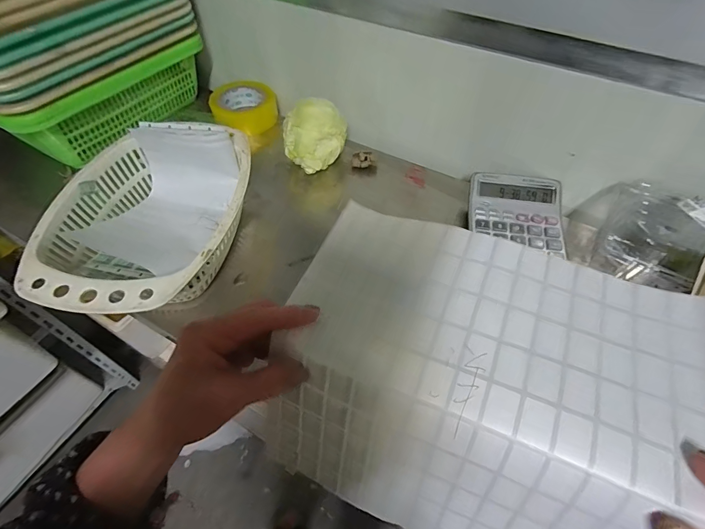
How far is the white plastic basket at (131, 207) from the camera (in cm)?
47.3
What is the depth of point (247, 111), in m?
0.658
